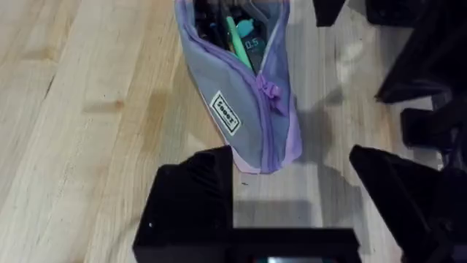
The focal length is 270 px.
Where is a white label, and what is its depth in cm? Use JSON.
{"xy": [224, 113], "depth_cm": 24.7}
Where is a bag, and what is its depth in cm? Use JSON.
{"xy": [244, 102], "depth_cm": 22.1}
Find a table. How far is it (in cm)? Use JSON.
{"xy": [80, 125], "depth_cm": 29.2}
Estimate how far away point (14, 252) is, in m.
0.248
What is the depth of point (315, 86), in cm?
31.9
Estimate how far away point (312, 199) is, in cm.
27.3
